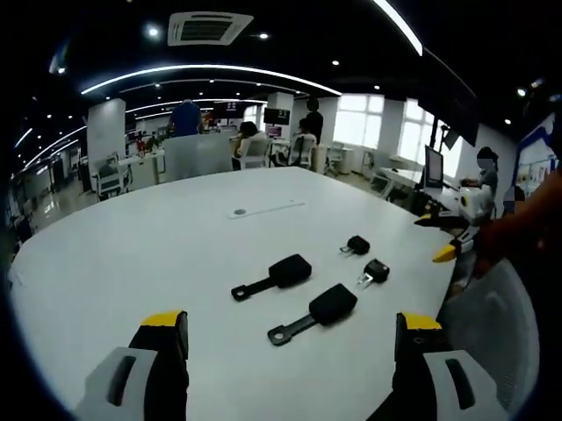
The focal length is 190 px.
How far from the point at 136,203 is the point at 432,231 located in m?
1.257

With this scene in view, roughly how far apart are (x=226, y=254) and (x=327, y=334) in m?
0.274

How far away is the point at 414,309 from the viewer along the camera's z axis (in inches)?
11.23

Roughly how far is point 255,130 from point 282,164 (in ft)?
3.157

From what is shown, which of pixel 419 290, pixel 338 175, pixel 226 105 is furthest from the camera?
pixel 338 175

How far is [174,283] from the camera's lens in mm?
303

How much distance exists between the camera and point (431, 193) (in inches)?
28.02

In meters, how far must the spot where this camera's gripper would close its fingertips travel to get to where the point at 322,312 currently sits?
0.171

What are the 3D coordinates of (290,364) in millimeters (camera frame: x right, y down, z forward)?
(-1, 191, 204)

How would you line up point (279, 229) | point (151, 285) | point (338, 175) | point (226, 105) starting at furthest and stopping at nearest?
point (338, 175) > point (226, 105) > point (279, 229) > point (151, 285)

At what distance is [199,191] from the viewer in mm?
743

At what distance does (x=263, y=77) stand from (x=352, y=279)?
5622mm

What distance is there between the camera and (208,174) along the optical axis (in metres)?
1.061

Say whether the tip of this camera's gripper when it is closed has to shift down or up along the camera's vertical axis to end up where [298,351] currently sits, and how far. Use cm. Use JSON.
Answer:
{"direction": "down", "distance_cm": 12.2}

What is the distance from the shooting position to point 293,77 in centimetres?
375.9

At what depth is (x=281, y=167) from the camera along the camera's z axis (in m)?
1.225

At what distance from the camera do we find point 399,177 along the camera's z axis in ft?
5.835

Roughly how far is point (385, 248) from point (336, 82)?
534.2cm

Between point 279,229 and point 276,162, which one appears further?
point 276,162

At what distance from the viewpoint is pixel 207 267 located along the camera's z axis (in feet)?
1.169

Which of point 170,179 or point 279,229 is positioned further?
point 170,179

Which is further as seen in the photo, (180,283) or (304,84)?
(304,84)

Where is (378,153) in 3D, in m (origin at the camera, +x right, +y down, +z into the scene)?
(1.332, -1.085, 2.434)

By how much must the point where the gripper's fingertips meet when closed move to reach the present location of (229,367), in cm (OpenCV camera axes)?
(-8.6, 13.4, 7.3)

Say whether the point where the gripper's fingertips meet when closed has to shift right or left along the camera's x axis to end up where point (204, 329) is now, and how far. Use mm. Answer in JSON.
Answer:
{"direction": "left", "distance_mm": 138}

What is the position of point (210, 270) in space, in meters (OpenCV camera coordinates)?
(-0.166, 0.093, 0.352)

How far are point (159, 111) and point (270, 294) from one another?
287.45 inches
